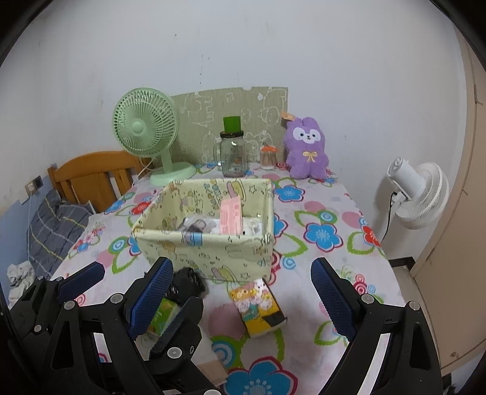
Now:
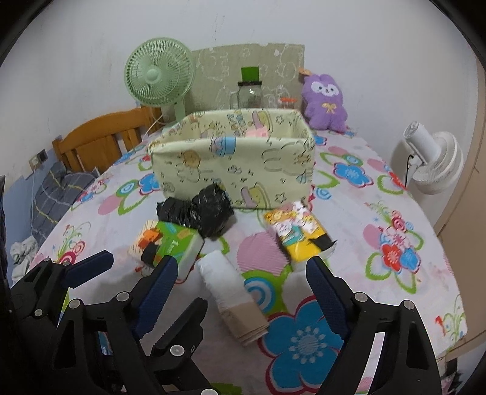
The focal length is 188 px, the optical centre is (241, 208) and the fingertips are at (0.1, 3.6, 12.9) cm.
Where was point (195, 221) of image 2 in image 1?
[174, 294]
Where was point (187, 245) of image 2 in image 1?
[168, 315]
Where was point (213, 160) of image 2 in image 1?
[186, 248]
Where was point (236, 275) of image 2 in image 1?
[205, 340]
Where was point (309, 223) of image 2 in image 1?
[266, 301]
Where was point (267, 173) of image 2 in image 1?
[231, 259]
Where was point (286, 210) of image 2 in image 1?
[247, 288]
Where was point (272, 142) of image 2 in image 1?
[232, 239]
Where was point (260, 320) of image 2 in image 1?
[222, 373]
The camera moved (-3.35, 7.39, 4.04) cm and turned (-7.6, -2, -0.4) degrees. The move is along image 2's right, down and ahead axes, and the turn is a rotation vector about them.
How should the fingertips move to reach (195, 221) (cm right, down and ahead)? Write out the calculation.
Match in image 1: (174, 294)
Lens distortion: too large to triangulate
Depth ≈ 20.7 cm
Right of the camera ≈ -5.2 cm
Down from the camera ≈ 1.5 cm
Offset = (right, down, depth) - fingertips = (-5.2, 1.5, 20.7) - (0.1, 3.6, 12.9) = (-5.3, -2.1, 7.8) cm
Between the fingers? no
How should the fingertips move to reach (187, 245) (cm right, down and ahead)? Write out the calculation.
Match in image 1: (168, 315)
Lens distortion: too large to triangulate
Depth ≈ 17.9 cm
Right of the camera ≈ -5.4 cm
Down from the camera ≈ 3.7 cm
Offset = (right, down, depth) - fingertips = (-5.4, 3.7, 17.9) - (0.1, 3.6, 12.9) = (-5.5, 0.1, 5.0) cm
Between the fingers? no
